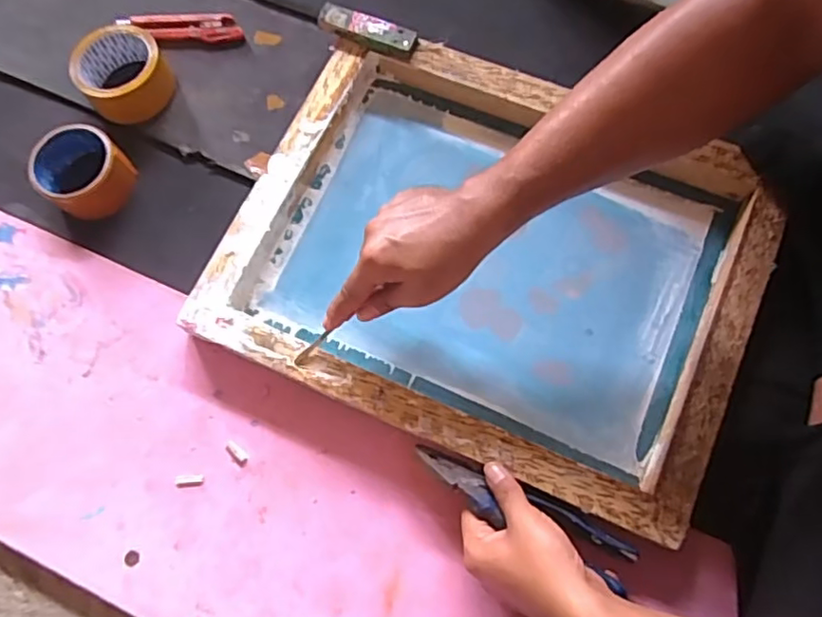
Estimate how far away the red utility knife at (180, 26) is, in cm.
70.1
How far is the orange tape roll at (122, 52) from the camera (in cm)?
66.6
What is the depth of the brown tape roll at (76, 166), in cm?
63.7
